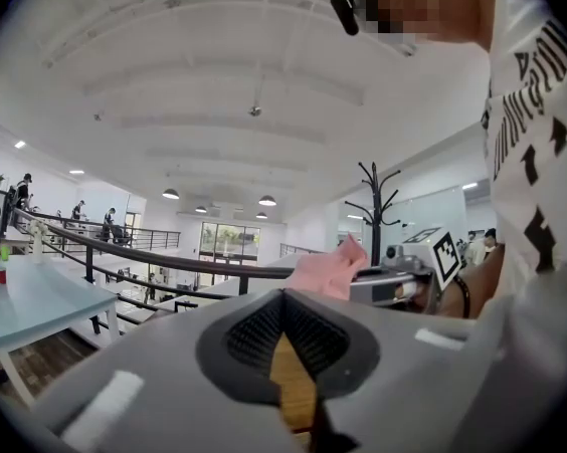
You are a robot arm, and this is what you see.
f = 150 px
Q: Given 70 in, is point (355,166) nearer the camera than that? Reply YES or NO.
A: NO
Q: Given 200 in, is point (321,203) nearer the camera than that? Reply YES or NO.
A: YES
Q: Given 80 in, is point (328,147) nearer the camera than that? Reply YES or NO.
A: NO
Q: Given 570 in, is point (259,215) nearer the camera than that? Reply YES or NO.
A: YES
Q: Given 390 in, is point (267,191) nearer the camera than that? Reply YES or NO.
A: YES
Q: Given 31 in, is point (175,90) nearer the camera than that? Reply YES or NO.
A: NO
